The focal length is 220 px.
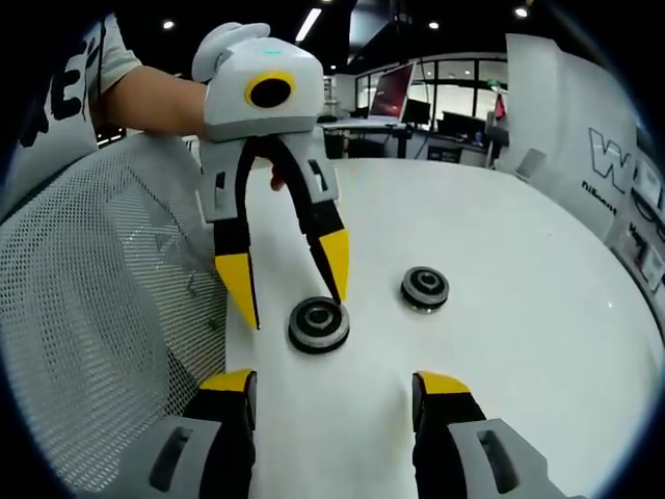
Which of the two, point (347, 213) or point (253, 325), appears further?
point (347, 213)

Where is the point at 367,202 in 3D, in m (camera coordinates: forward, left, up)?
(0.345, -0.052, 0.102)

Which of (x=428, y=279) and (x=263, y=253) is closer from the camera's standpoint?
(x=428, y=279)

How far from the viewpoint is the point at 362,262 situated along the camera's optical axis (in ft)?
0.740

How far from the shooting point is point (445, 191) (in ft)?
1.368

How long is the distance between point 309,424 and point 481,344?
147 mm

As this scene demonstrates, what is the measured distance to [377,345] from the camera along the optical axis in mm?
153

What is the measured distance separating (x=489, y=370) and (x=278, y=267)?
216 millimetres

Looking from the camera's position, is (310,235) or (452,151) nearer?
(310,235)

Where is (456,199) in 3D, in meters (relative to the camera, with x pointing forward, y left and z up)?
(0.388, -0.250, 0.135)

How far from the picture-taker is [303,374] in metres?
0.135

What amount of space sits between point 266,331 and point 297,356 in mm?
34

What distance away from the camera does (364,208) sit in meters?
0.324

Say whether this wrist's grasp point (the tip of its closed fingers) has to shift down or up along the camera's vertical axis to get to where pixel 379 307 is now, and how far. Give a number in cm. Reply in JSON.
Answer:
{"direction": "up", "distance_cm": 2.6}

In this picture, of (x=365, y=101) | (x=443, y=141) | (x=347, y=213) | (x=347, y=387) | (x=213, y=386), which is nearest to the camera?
(x=213, y=386)

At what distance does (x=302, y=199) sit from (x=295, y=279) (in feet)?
0.283

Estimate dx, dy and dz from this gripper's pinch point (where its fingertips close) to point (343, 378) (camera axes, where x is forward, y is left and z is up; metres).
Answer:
(0.007, -0.002, -0.014)

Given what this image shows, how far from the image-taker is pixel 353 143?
7.349 ft

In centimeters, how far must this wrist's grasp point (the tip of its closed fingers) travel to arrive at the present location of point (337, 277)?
5.7

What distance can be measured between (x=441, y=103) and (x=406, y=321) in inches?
156.41

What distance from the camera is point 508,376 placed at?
4.67 inches

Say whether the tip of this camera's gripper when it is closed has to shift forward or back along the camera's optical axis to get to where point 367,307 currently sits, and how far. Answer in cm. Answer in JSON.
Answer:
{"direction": "forward", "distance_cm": 5.5}

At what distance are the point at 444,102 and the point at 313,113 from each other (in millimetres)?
3903

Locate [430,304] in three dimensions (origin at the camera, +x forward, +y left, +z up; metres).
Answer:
(0.163, -0.077, -0.032)

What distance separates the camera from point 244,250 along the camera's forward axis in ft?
0.405

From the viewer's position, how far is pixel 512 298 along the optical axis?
0.597ft

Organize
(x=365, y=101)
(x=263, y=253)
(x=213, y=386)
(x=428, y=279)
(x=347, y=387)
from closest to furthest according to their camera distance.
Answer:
(x=213, y=386) < (x=347, y=387) < (x=428, y=279) < (x=263, y=253) < (x=365, y=101)
